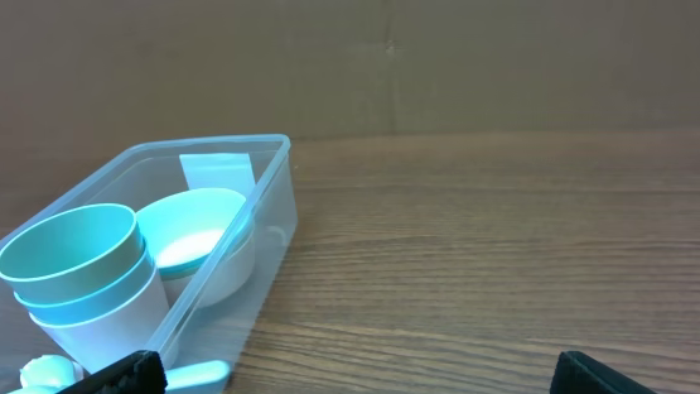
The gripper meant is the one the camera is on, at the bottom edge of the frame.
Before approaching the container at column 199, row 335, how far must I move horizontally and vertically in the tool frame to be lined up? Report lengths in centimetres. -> left by 9.2 / down by 9.1
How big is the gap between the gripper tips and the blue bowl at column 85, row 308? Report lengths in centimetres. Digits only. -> 20.5
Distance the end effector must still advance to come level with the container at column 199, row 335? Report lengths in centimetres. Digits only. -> 12.3
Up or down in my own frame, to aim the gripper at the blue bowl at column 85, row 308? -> down
